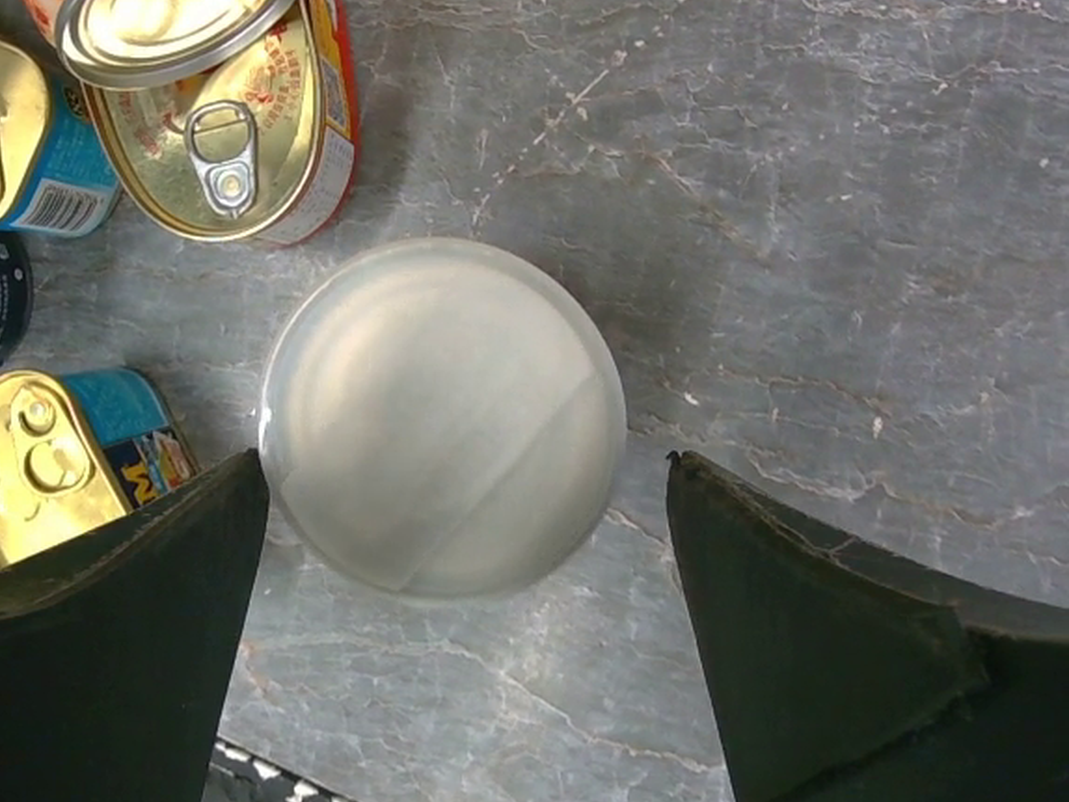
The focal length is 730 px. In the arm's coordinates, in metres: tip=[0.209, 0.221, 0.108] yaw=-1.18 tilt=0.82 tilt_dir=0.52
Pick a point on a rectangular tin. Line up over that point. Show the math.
Rectangular tin: pixel (36, 458)
Spot straight below the gripper: (464, 477)
Error right in the picture ~ -0.136 m
Error up in the picture ~ -0.008 m (measured in the arm's xy plane; from this camera angle, the point appears above the landing spot)
Picture right, in the arm's axes = (cos(yaw), sin(yaw)) = (cos(-1.18), sin(-1.18)) = (0.381, -0.925)
Picture up, in the arm's axes = (-sin(yaw), cos(yaw)) = (0.925, 0.381)
Move = error right * picture right + error up * picture up = -0.136 * (0.381, -0.925) + (-0.008) * (0.925, 0.381) = (-0.059, 0.123) m
New position = tip + move = (0.209, 0.221) + (-0.059, 0.123) = (0.150, 0.344) m
Length of the move = sqrt((-0.059)**2 + 0.123**2) = 0.136 m
Already lined up (within 0.02 m)? 0.136 >= 0.02, so no
